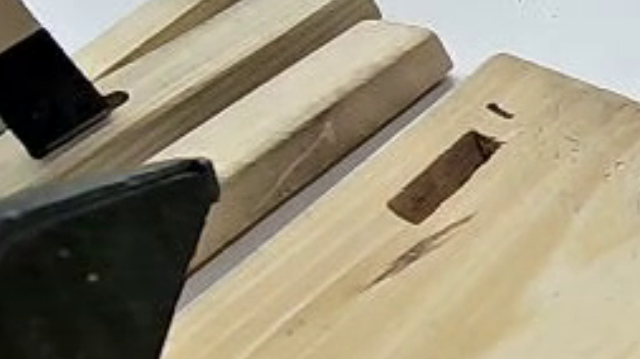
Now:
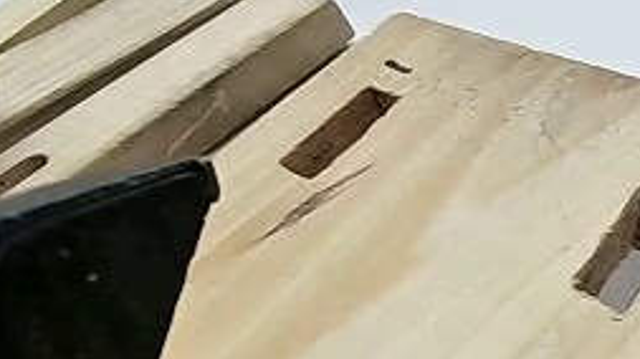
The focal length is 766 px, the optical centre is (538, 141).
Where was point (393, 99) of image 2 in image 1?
[495, 145]
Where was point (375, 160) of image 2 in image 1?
[478, 209]
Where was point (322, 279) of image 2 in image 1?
[427, 333]
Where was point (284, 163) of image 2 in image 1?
[391, 205]
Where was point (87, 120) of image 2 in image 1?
[202, 147]
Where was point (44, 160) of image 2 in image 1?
hidden
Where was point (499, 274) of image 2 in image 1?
[602, 343]
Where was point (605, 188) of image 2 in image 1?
out of view
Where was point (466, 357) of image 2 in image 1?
out of view
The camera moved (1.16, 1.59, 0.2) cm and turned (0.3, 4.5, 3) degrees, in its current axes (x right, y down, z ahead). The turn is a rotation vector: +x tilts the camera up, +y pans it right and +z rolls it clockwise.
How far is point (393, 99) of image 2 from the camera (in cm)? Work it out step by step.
In image 1: (495, 145)
Lens distortion: small
With the camera's turn undone = (495, 145) rotated by (-0.3, -4.5, -3) degrees = (435, 153)
Shift in y = 153 − 99 = 54 px
Pixels from centre = 153 − 141 = 12 px
Depth = (focal length × move down − pixels from centre × move ahead) / shift = (766 × 1.59 − 12 × 0.2) / 54 = (1217.94 − 2.4) / 54 = 1215.54 / 54 = 22.5 cm
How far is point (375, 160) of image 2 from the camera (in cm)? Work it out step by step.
In image 1: (478, 209)
Lens distortion: small
With the camera's turn undone = (478, 209) rotated by (-0.3, -4.5, -3) degrees = (421, 218)
Shift in y = 218 − 160 = 58 px
Pixels from centre = 218 − 141 = 77 px
Depth = (focal length × move down − pixels from centre × move ahead) / shift = (766 × 1.59 − 77 × 0.2) / 58 = (1217.94 − 15.4) / 58 = 1202.54 / 58 = 20.7 cm
